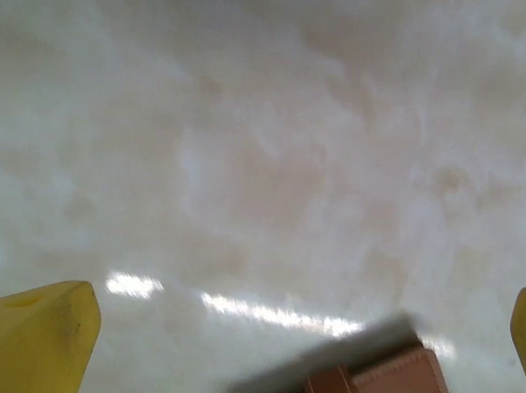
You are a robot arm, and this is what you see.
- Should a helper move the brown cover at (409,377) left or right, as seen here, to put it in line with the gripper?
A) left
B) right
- A)
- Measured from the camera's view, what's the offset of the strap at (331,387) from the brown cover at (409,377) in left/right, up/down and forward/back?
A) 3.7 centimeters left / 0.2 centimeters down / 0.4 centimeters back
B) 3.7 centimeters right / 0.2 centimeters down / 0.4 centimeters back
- A)
